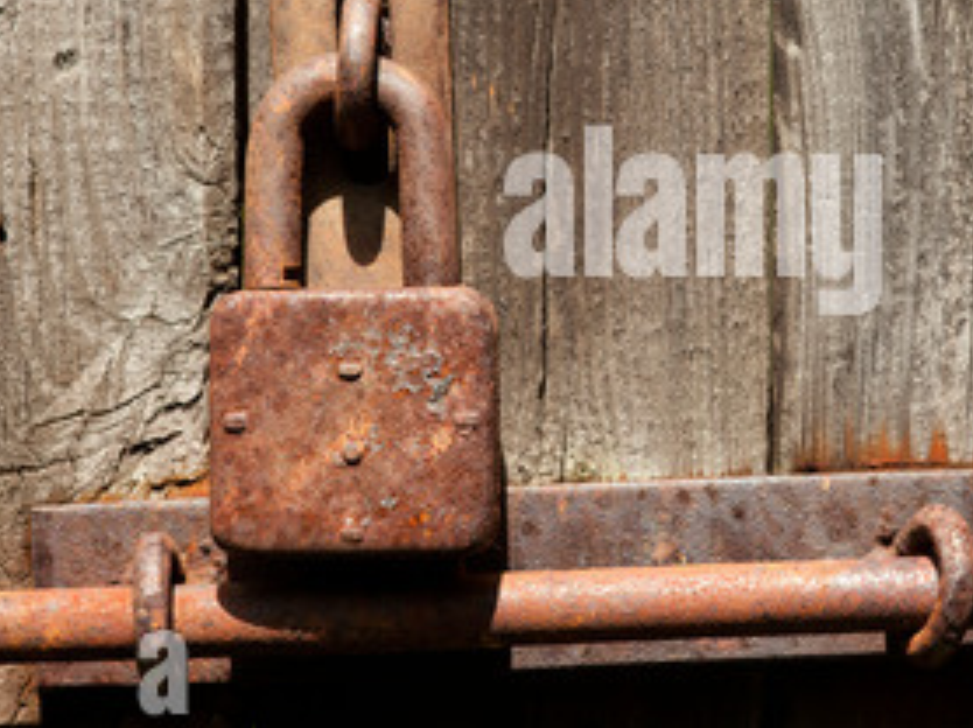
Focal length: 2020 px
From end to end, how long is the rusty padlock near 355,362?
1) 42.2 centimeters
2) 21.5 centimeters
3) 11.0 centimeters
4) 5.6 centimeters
3) 11.0 centimeters
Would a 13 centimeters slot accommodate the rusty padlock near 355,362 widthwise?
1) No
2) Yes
2) Yes
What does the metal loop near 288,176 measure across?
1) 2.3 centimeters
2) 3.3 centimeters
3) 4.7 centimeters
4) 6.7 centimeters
3) 4.7 centimeters
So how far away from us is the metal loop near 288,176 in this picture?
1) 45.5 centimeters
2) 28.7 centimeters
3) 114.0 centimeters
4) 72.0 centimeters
1) 45.5 centimeters
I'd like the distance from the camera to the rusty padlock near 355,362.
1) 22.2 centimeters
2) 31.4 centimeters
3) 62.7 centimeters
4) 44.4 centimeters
4) 44.4 centimeters
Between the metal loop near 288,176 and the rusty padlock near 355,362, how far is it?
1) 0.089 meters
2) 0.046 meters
2) 0.046 meters
